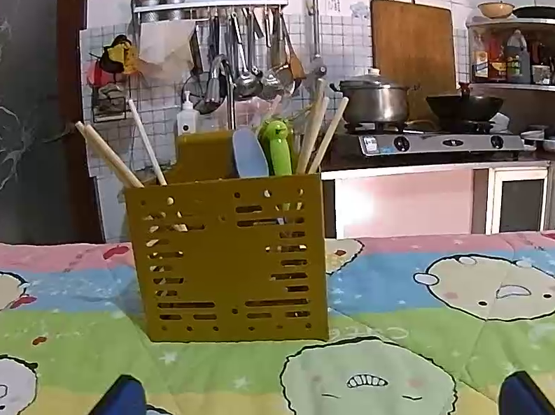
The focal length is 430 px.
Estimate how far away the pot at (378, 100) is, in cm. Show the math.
True size ≈ 21.4 cm
Opposite edges: (345, 97), (407, 95)
Size in the image = √((407 − 345)² + (97 − 95)²) = 62 px
Depth = focal length × true size ÷ size in the image = 430 × 21.4 ÷ 62 = 148.4 cm
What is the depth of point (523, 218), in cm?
153.3
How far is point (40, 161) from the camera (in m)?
1.43
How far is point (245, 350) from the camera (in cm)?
31.5
